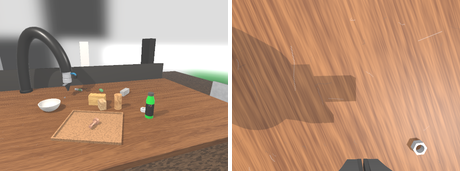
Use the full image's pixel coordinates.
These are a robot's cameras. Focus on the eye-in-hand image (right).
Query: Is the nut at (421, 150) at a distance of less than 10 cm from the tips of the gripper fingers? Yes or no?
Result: yes
